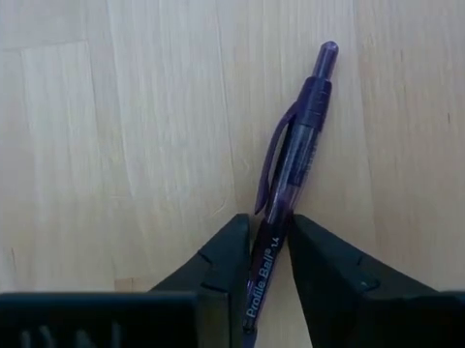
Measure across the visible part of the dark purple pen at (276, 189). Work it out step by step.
True size ~ 1.3 cm
Edges: (258, 184), (297, 196)
Size in pixels = sqrt((297 - 258)**2 + (196 - 184)**2) = 41 px
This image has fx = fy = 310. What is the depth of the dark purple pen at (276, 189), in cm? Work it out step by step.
Depth = focal length * true size / size in pixels = 310 * 1.3 / 41 = 9.8 cm
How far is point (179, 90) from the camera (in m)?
0.108
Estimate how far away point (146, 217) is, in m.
0.109
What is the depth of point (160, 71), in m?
0.108
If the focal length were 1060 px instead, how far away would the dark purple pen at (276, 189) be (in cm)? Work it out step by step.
Depth = focal length * true size / size in pixels = 1060 * 1.3 / 41 = 33.6 cm
